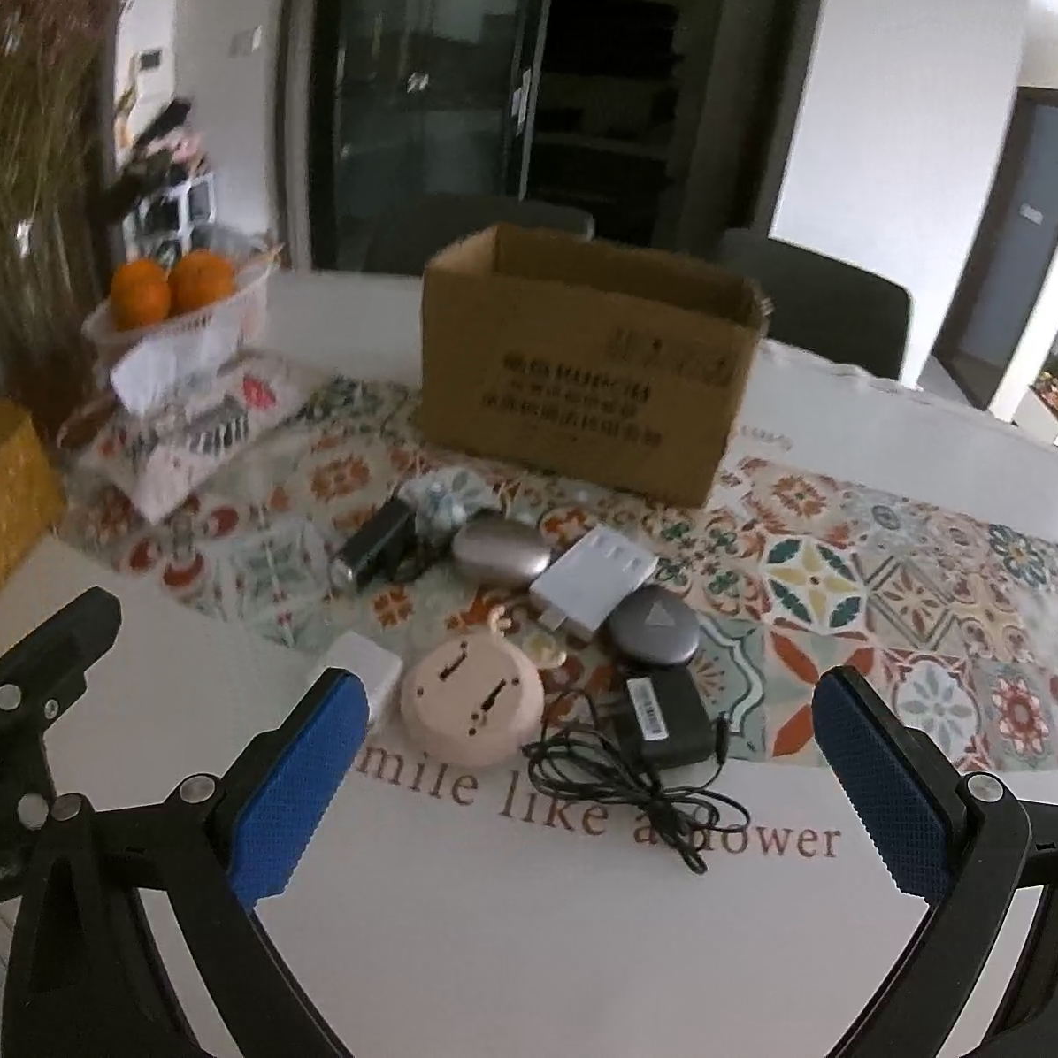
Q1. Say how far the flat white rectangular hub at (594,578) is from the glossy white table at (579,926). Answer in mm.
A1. That's roughly 202 millimeters.

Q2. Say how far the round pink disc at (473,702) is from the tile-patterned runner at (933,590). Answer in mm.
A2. That's roughly 373 millimeters.

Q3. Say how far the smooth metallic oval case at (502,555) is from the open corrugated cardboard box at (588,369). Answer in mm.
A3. That's roughly 134 millimeters.

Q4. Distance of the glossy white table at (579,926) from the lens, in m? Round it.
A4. I'd estimate 0.20 meters.

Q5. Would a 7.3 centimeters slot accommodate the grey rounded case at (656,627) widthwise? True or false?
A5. True

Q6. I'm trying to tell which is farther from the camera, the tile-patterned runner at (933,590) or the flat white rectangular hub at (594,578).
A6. Looks like the tile-patterned runner.

